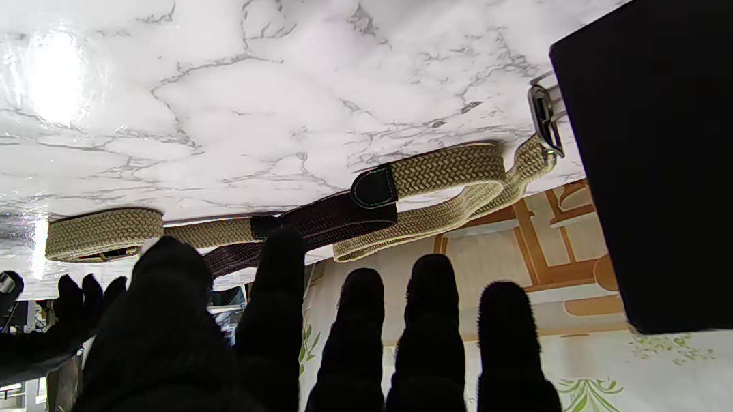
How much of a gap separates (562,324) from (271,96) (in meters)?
0.508

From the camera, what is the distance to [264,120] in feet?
0.740

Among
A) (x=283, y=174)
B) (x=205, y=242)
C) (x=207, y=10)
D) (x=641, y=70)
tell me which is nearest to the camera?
(x=207, y=10)

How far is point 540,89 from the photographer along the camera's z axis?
0.240 meters

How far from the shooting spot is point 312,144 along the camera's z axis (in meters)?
0.266

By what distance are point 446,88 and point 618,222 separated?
0.112 metres

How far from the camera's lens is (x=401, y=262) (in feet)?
2.316

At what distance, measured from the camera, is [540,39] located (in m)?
0.198

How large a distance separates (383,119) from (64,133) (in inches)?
7.47

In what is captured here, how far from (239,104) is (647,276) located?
0.212m

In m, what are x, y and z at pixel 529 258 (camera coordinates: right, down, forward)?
(0.243, 0.079, 0.576)

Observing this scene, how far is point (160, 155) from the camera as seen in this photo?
0.803 feet

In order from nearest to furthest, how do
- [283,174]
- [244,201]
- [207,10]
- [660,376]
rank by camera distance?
[207,10]
[283,174]
[244,201]
[660,376]

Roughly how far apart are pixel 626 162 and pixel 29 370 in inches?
19.17

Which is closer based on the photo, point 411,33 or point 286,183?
point 411,33

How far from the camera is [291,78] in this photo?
0.630 ft

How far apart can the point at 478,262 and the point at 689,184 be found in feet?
1.549

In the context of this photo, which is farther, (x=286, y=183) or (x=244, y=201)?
(x=244, y=201)

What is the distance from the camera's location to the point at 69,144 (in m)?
0.212

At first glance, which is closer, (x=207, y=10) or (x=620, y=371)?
(x=207, y=10)

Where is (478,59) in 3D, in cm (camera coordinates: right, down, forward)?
(5.8, -7.6, 20.5)

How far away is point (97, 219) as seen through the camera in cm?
32.1

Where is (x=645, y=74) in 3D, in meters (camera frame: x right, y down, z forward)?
(0.121, -0.057, 0.175)
